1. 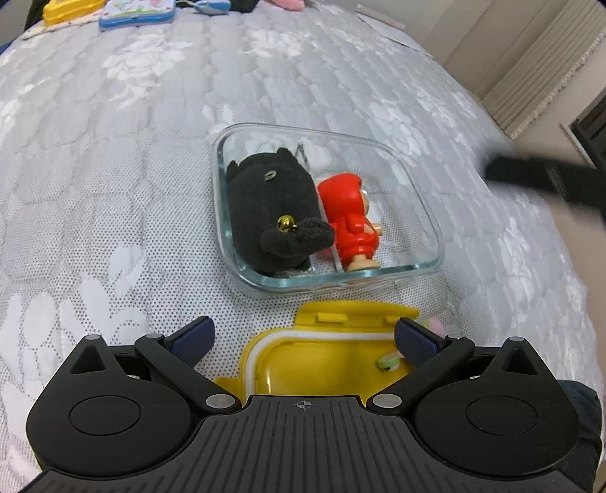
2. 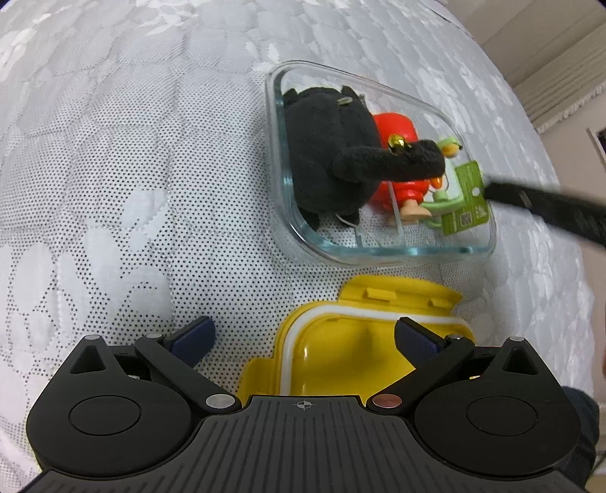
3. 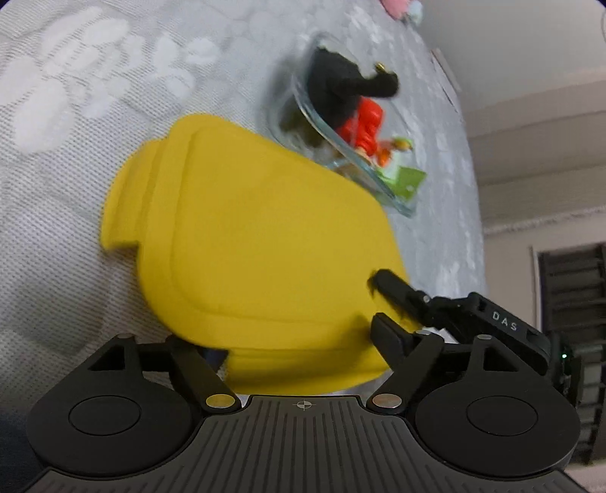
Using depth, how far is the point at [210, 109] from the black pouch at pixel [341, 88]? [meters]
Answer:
0.103m.
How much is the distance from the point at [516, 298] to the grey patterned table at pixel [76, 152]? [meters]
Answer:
1.976m.
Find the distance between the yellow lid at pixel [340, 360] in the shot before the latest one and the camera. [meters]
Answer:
0.169m.
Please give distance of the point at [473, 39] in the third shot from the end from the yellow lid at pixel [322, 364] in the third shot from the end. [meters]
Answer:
1.727m.
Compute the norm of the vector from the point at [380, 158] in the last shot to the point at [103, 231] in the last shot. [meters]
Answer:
0.277m.
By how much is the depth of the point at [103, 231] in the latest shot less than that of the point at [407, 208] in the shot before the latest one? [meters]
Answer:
0.071m.
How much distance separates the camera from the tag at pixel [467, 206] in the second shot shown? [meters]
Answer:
0.213m.
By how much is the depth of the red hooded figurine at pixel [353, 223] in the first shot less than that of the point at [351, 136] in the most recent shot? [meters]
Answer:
0.033m.
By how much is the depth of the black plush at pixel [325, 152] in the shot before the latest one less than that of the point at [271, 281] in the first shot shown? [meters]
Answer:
0.025m.
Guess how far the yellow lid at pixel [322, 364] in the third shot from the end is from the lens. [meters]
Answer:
0.199m.
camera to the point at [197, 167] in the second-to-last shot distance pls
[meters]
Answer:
0.168m.
